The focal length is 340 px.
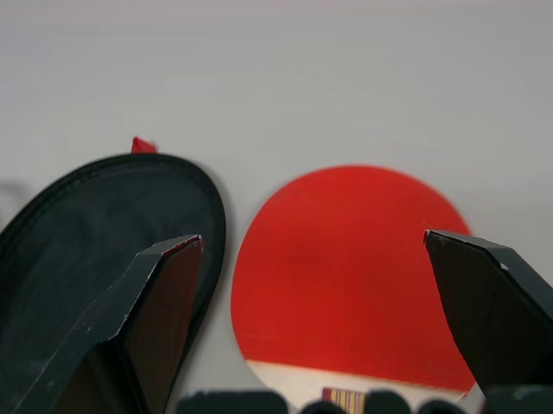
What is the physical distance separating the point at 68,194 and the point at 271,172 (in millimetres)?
171

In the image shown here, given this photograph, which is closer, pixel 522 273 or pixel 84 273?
pixel 522 273

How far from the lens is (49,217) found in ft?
0.894

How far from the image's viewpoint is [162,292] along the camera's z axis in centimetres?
7.2

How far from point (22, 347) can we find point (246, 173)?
0.190m

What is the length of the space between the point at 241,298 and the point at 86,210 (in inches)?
6.10

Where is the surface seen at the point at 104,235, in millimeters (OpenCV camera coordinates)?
(-127, 21, 256)

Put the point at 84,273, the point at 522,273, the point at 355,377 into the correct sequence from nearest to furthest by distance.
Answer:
1. the point at 522,273
2. the point at 355,377
3. the point at 84,273

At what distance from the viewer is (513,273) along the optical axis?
6.8cm

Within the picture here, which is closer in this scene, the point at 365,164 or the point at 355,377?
the point at 355,377

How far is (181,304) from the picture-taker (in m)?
0.083

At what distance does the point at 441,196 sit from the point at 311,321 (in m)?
0.116

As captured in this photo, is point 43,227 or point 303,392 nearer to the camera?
point 303,392

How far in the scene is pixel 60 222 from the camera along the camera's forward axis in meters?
0.269

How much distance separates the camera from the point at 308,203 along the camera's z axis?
23.5cm

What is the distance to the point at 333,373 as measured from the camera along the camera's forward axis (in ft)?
0.588

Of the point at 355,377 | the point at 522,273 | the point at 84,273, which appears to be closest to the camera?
the point at 522,273

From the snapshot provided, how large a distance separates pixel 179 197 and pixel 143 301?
0.669ft

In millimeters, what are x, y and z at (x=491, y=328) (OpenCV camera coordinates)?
(46, 26, 71)

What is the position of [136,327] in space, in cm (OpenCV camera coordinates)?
(-2.5, 2.2, 6.1)

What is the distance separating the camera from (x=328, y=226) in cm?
22.4

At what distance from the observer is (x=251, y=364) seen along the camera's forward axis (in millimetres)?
186

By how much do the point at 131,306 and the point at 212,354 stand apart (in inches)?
6.06
